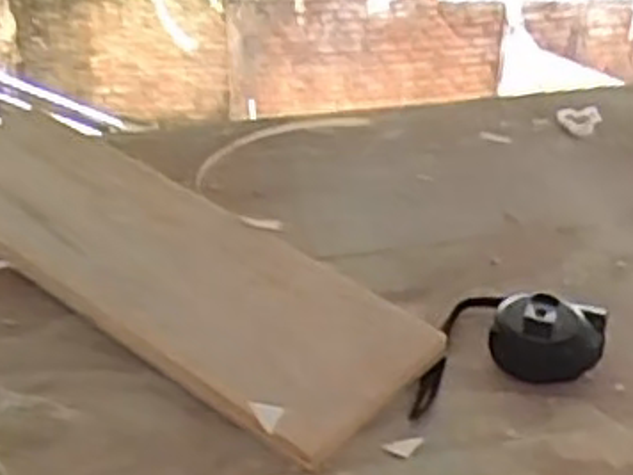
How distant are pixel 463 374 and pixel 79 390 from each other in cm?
23.7

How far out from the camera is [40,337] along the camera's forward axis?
68.9cm

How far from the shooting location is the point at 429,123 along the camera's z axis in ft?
2.968

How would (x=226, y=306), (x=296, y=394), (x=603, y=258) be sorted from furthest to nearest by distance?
(x=603, y=258) → (x=226, y=306) → (x=296, y=394)

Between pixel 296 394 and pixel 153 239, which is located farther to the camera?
pixel 153 239

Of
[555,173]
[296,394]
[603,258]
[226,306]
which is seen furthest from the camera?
[555,173]

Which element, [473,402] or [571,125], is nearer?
[473,402]

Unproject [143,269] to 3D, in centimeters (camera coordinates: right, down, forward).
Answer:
(-11.8, 2.2, 72.4)

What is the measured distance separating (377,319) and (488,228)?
0.521ft

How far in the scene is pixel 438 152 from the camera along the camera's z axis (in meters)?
0.874

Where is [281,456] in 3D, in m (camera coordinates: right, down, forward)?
(-0.020, 0.124, 0.603)

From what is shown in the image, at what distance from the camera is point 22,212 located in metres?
0.772

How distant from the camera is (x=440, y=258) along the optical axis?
0.770 meters

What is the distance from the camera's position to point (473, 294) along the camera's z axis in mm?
733

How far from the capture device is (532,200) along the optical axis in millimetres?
828

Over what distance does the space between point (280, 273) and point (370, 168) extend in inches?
7.05

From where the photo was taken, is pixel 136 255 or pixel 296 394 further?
pixel 136 255

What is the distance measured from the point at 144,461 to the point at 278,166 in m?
0.308

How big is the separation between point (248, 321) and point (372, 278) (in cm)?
10.1

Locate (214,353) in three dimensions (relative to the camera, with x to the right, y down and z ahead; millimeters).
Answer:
(-63, 72, 661)

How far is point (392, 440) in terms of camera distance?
61.9 centimetres

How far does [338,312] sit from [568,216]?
227mm

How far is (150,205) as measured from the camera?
0.785 m
